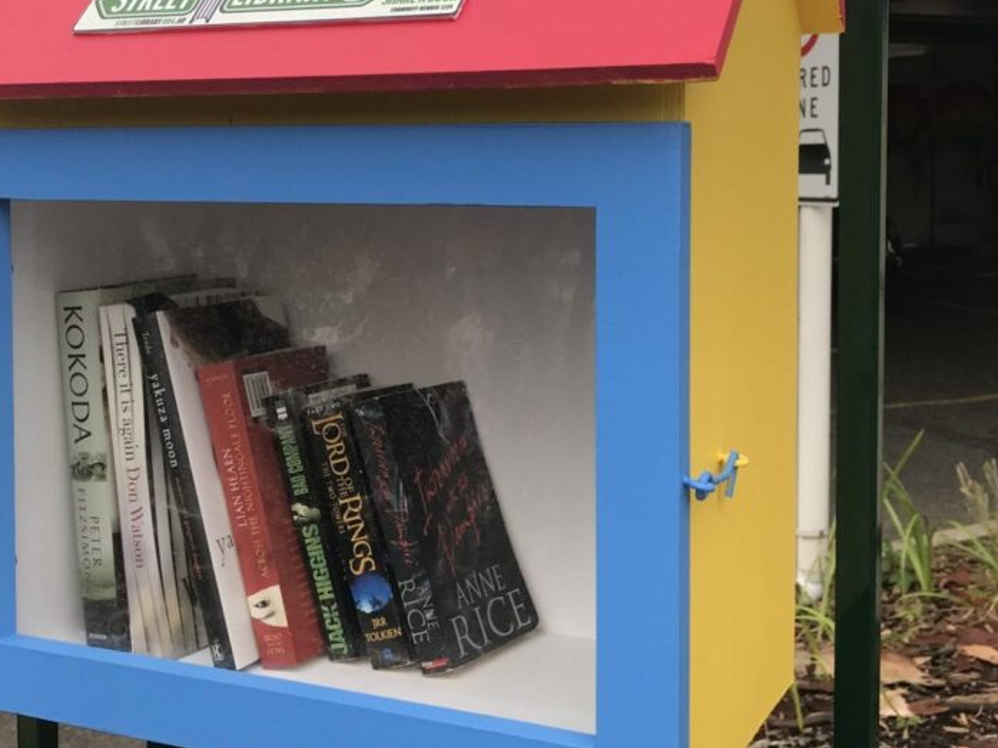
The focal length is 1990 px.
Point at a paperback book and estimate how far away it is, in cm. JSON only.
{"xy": [194, 453], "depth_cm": 129.8}
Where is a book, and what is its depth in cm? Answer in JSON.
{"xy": [90, 464], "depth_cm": 133.6}
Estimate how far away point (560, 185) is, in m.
1.11
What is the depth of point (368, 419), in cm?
128.1
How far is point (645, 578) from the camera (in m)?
1.10
